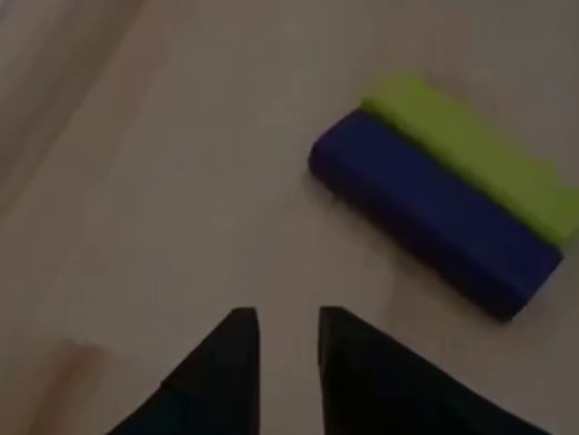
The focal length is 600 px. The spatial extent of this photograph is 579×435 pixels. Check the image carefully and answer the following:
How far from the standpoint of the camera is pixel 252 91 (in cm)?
21.6

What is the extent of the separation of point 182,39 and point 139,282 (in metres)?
0.105

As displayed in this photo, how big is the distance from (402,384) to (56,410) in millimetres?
103

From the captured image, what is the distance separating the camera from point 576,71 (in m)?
0.245

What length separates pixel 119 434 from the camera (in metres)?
0.060

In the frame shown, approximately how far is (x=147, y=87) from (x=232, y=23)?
0.161ft

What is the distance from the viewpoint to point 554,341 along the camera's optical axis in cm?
17.4

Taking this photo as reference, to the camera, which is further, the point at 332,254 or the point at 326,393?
the point at 332,254

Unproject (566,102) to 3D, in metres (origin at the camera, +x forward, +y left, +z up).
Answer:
(0.233, -0.103, 0.043)

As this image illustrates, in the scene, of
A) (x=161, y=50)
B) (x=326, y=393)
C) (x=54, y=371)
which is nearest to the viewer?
(x=326, y=393)

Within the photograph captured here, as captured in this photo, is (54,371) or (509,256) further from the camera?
(509,256)

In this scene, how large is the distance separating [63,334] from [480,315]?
116 millimetres

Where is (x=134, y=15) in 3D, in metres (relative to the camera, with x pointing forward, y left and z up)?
(0.232, 0.061, 0.079)

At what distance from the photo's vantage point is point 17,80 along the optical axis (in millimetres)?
205

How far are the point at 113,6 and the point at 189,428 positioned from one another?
0.210 m

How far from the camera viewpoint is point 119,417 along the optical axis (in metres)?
0.145

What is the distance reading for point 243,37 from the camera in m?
0.232

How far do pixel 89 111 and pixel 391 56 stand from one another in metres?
0.116

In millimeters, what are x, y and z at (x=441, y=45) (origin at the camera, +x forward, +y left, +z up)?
(243, -59, 68)

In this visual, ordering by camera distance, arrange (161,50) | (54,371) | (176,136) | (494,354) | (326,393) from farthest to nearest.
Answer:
1. (161,50)
2. (176,136)
3. (494,354)
4. (54,371)
5. (326,393)

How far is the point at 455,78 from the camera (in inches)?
9.18

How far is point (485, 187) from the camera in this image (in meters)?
0.187
